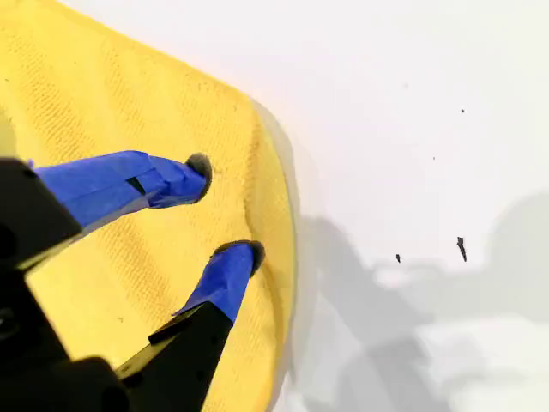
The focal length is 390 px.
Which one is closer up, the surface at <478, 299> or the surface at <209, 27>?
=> the surface at <478, 299>
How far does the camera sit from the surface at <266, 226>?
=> 16.0 cm
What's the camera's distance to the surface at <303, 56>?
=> 15.7 cm
